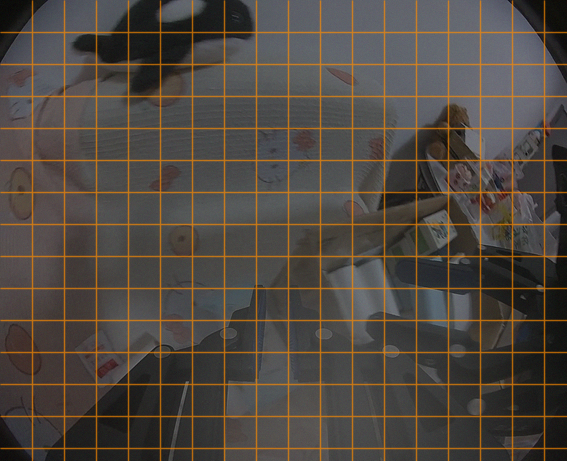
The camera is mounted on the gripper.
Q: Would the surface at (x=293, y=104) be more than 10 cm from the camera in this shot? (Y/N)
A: Y
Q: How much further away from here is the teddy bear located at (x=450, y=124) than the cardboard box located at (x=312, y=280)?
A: Around 34.8 cm
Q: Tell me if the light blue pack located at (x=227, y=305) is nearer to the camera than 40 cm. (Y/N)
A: Y
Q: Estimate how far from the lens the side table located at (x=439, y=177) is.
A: Around 53.0 cm
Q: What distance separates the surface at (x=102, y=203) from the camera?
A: Around 27.0 cm
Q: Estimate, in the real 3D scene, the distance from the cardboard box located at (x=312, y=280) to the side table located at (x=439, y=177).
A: Around 63.3 cm
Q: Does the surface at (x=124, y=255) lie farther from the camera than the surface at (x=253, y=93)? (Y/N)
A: Y
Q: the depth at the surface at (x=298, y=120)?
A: Around 28.6 cm
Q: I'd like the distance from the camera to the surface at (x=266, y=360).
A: Around 25.3 cm
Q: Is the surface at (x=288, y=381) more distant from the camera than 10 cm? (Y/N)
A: Y
